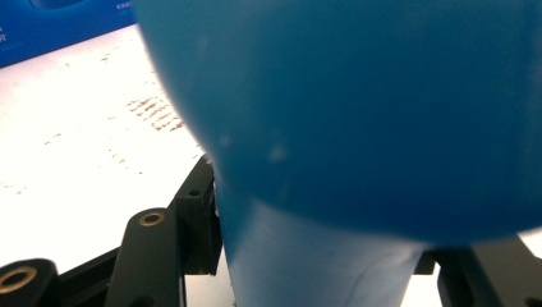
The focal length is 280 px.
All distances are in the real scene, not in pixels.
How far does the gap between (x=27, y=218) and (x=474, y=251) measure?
241 millimetres

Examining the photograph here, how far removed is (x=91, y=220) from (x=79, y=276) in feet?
0.449

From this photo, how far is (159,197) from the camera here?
0.192 meters

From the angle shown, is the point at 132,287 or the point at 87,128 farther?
the point at 87,128

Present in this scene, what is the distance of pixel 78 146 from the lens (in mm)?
231

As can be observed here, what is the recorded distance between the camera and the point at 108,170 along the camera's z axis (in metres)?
0.211

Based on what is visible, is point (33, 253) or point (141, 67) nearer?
point (33, 253)

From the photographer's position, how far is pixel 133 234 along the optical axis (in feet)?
0.217

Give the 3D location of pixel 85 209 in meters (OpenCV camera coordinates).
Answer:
(-0.126, 0.038, 0.187)

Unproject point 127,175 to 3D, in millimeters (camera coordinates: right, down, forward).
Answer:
(-107, 17, 207)

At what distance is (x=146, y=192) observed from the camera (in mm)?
196

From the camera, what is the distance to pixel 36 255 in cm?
16.4

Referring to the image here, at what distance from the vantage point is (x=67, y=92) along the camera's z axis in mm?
291

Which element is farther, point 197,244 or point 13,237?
point 13,237

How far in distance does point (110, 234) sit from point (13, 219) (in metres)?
0.071

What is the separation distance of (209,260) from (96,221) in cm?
13.7

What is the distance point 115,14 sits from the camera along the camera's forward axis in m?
0.398
